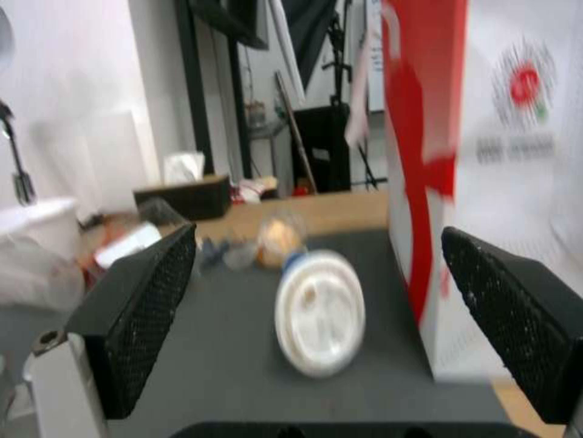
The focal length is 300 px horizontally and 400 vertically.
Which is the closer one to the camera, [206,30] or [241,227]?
[241,227]

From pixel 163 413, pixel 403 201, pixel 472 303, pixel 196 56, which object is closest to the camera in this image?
pixel 472 303

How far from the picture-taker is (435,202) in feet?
0.819

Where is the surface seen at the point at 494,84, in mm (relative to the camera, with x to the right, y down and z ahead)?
(150, -74, 216)

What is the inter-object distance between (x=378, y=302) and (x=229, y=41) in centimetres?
127.3

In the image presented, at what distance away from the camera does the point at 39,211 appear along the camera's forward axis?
69.5cm

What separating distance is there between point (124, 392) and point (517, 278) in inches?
4.30

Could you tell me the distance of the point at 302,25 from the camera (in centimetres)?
124.8

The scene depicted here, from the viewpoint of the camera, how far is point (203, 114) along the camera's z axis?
959mm

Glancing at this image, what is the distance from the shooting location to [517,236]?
233 mm

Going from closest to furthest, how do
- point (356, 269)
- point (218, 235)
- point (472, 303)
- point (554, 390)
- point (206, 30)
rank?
1. point (554, 390)
2. point (472, 303)
3. point (356, 269)
4. point (218, 235)
5. point (206, 30)

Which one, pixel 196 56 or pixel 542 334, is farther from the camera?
pixel 196 56

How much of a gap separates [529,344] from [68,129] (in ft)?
3.527

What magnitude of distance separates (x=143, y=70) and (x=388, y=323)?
81.9 cm

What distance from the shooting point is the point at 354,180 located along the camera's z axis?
264.4cm

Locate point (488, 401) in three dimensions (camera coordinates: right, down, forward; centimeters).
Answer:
(16.6, 11.6, 24.6)

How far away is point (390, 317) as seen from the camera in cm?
35.3

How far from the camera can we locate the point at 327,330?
289mm

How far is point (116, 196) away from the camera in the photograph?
860 mm

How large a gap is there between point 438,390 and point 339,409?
0.296 ft

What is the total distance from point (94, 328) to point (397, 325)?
327mm

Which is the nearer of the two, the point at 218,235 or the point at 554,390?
the point at 554,390

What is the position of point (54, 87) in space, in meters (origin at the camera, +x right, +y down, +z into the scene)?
(-0.677, -0.277, 0.829)
